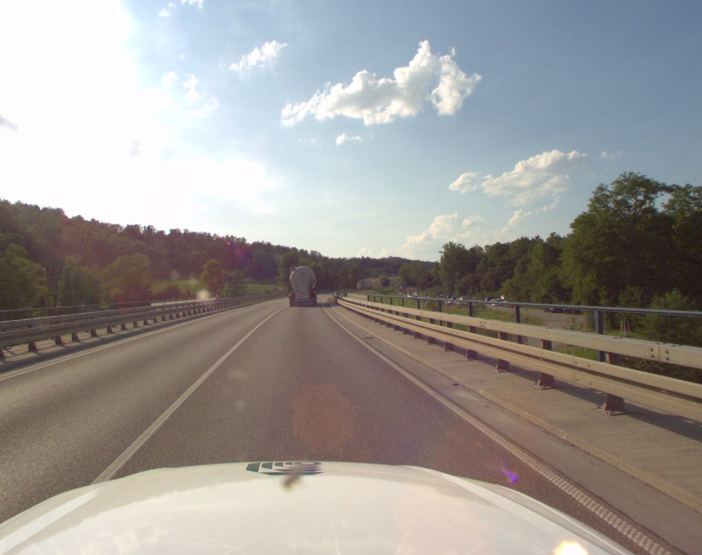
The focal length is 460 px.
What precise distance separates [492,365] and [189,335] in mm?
11001

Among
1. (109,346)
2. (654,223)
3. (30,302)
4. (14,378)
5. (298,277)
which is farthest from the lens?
(654,223)

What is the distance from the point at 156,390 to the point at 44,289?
1511 inches

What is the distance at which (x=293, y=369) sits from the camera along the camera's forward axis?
8.89 m

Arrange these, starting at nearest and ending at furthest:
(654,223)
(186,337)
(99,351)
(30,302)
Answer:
(99,351), (186,337), (30,302), (654,223)

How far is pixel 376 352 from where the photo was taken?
11614 millimetres

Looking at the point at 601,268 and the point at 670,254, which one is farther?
the point at 601,268

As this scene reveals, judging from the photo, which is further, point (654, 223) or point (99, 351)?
point (654, 223)

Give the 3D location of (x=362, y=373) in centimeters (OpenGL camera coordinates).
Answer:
(12, -176, -852)

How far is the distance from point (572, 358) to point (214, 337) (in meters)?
11.8

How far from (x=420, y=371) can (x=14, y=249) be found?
43363 millimetres

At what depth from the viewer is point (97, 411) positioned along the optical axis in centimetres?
546

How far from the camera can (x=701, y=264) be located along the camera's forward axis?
64940 mm

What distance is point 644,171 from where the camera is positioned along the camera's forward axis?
222 ft

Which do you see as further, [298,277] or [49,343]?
[298,277]

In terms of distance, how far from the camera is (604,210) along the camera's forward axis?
70.0 metres

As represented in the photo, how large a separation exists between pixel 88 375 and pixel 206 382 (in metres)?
2.54

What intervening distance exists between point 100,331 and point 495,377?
47.8 feet

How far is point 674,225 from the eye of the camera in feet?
215

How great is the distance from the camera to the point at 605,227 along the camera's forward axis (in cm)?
6675

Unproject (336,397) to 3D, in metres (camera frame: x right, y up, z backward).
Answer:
(-0.28, -1.70, -6.59)

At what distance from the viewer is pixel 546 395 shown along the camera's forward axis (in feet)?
21.1

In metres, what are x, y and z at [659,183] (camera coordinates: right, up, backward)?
(37.42, 11.40, -64.94)
